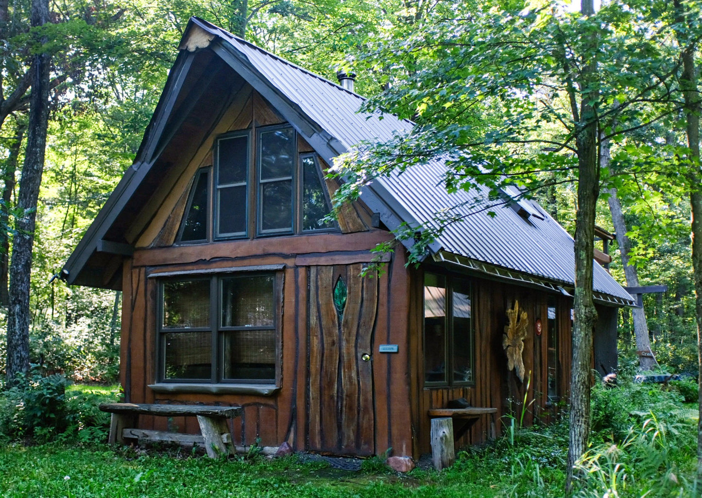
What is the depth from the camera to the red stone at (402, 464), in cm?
875.0
